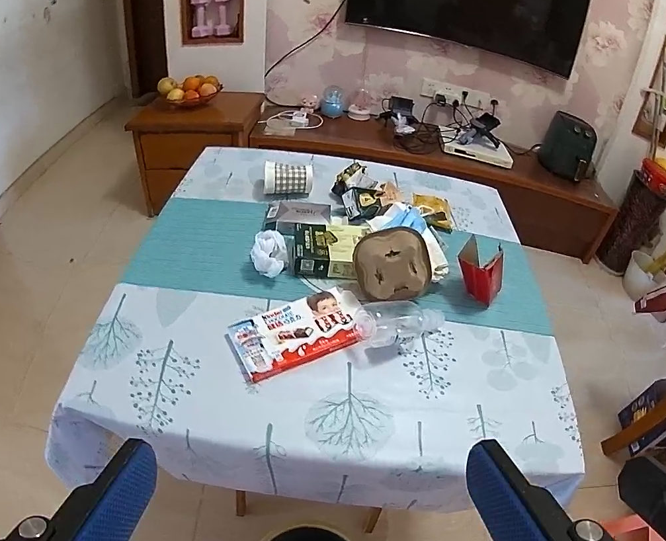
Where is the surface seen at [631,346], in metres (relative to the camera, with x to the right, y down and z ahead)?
(1.405, 0.286, 1.505)

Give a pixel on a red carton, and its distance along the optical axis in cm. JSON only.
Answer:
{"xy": [483, 276], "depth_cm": 53.9}

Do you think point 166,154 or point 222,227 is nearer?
point 222,227

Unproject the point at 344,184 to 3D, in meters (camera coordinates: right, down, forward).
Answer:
(0.021, -0.156, 0.724)

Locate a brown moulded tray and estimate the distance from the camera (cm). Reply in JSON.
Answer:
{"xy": [388, 265], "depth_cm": 51.1}

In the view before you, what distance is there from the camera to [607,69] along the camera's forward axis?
154.3cm

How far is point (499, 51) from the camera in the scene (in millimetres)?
1562

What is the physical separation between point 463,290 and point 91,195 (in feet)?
6.47

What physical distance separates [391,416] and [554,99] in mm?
1976

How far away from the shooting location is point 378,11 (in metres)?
1.50

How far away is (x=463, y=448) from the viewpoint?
410mm

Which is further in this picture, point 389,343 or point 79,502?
point 389,343

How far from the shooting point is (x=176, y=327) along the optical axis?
49.0 cm

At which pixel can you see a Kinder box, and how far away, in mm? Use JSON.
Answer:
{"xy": [291, 334], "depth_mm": 493}

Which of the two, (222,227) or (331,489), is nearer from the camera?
(331,489)

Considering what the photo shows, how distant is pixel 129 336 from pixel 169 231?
21.9cm

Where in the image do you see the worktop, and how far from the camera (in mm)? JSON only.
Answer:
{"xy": [188, 387], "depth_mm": 429}

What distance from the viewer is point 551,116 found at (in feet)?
5.86

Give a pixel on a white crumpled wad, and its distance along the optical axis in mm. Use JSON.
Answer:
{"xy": [269, 251], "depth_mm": 549}

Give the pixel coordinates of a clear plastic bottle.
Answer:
[397,323]

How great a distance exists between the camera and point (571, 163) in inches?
66.03

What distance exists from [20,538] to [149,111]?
1772 mm

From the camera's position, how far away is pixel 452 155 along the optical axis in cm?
166.7
